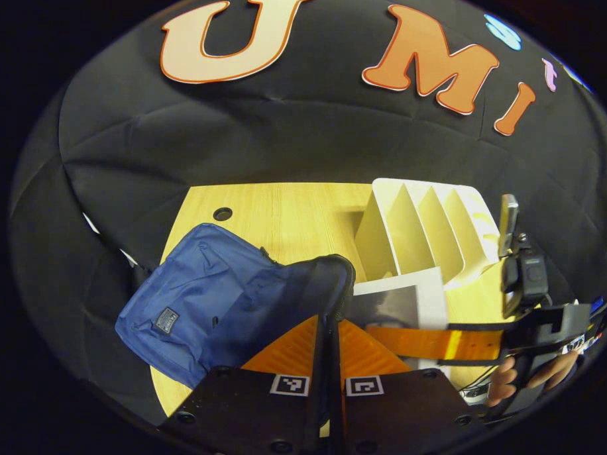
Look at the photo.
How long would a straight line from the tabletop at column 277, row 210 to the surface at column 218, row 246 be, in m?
0.259 metres
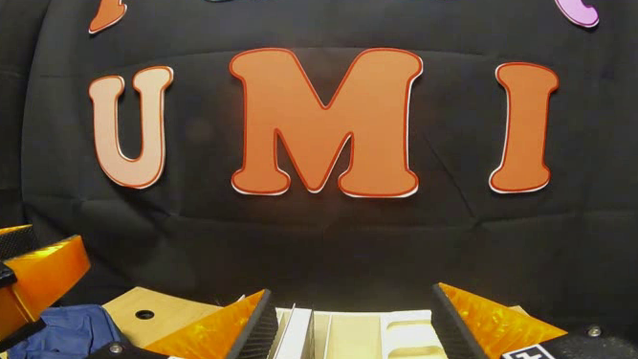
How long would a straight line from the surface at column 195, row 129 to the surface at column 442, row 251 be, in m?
0.585 metres
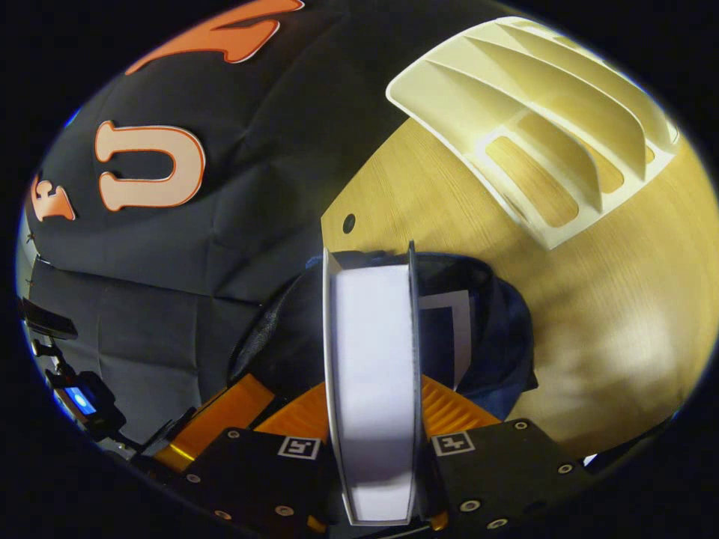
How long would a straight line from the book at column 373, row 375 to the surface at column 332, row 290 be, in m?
0.050 metres
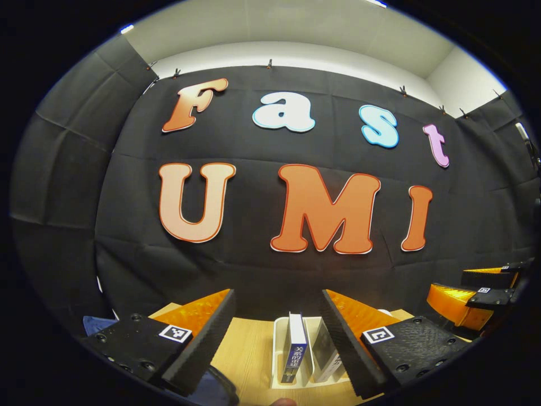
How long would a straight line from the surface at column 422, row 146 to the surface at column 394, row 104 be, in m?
0.279 metres
